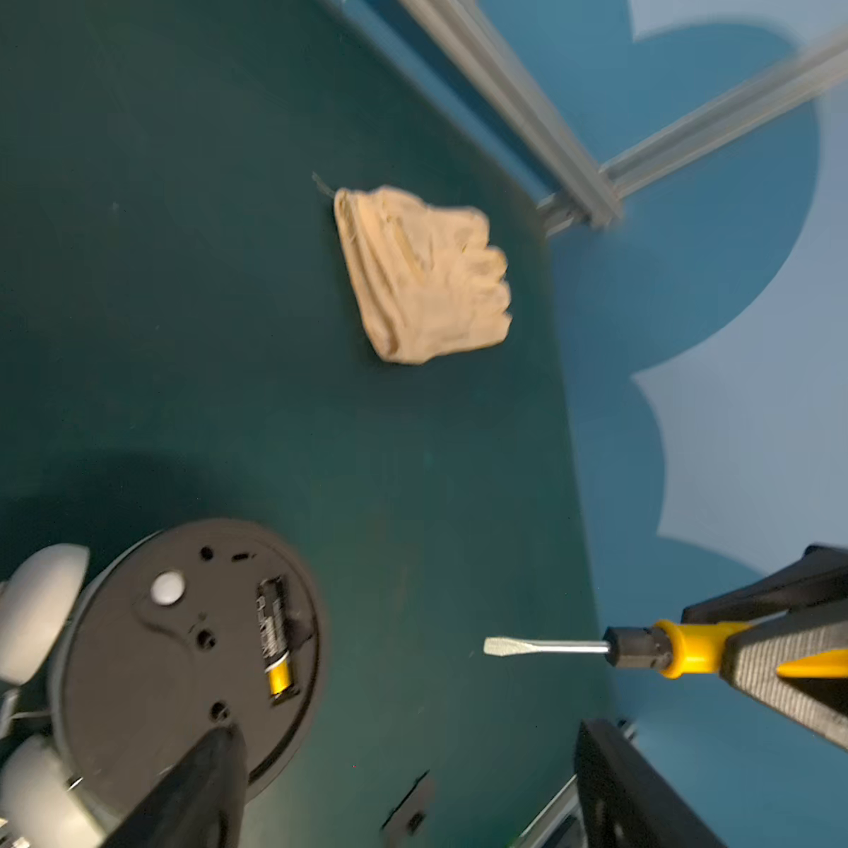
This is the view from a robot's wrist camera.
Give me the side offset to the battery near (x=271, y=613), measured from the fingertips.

left: 6.8 centimeters

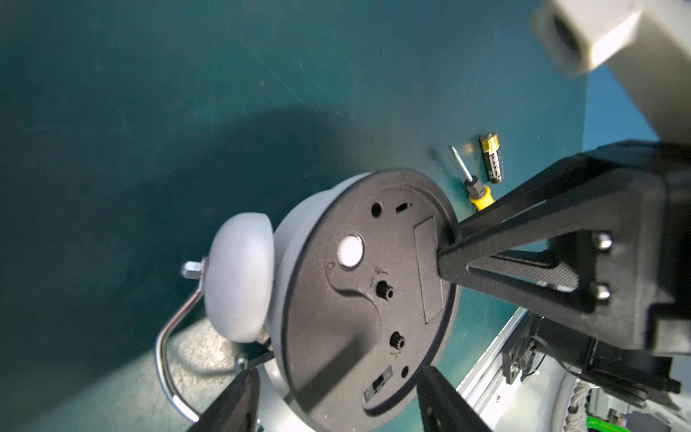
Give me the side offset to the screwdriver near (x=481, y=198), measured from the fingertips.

right: 13.3 centimeters

